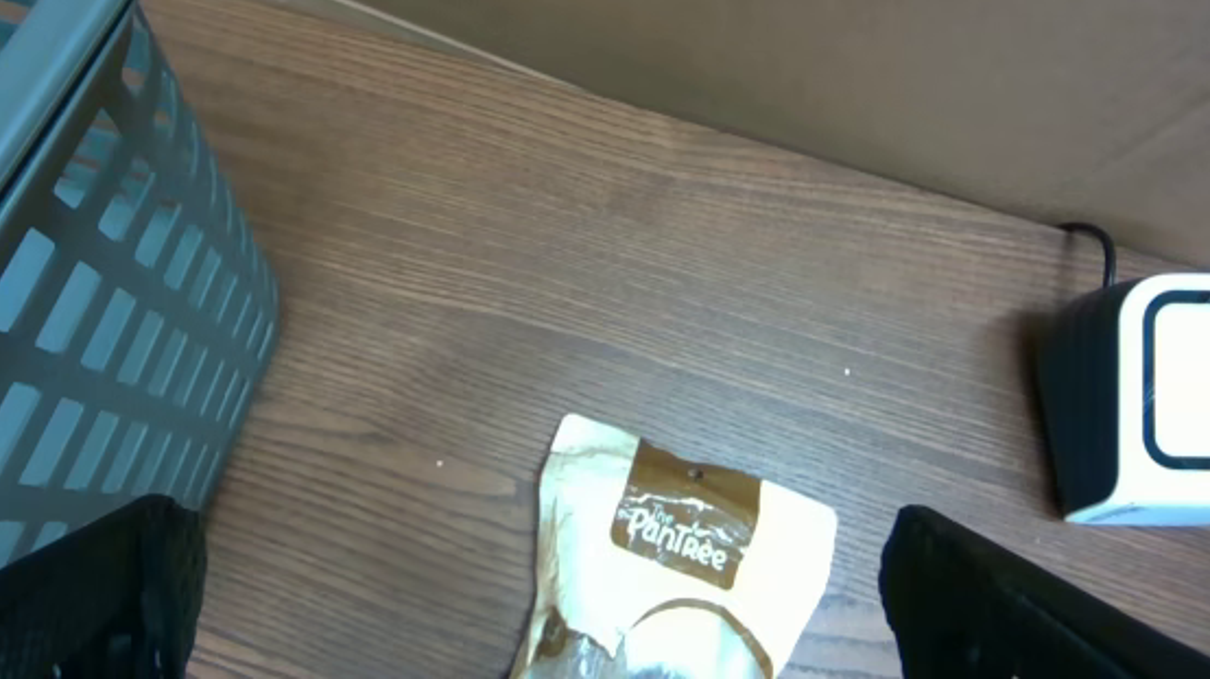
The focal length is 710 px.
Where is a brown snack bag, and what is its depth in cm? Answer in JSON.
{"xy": [686, 549], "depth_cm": 35.7}
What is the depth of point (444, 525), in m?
0.38
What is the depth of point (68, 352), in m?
0.20
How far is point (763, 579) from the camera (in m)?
0.36
